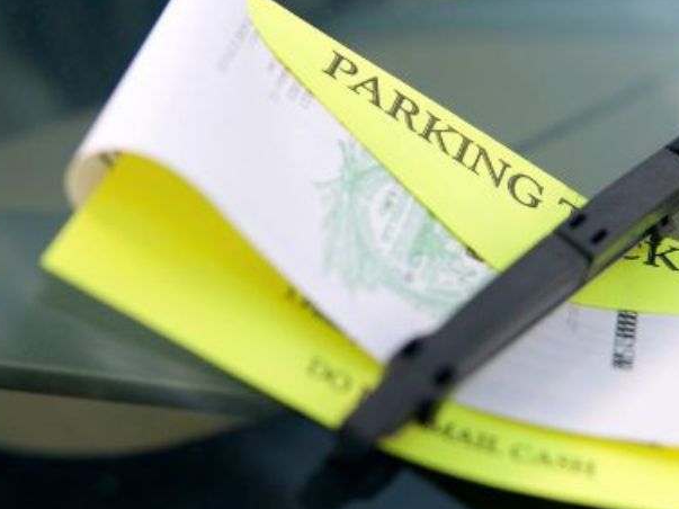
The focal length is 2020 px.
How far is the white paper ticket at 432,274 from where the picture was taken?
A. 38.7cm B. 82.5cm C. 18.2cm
A.
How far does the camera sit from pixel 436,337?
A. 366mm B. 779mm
A.
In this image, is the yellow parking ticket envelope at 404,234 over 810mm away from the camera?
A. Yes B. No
B.
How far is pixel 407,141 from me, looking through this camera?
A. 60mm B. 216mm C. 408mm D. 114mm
C.
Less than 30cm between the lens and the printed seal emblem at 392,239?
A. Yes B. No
B.
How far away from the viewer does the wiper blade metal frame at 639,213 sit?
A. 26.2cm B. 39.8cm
B.
